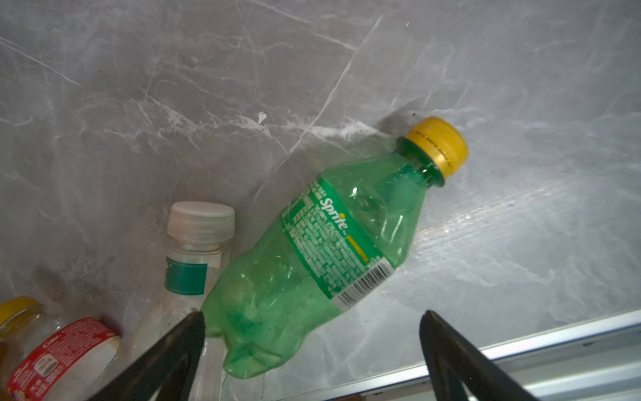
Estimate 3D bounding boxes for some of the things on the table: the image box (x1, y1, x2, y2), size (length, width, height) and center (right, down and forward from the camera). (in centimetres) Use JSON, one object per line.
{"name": "green Sprite bottle", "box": [202, 117, 468, 378], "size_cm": [15.0, 5.3, 6.2], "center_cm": [0.7, 1.8, 12.5]}

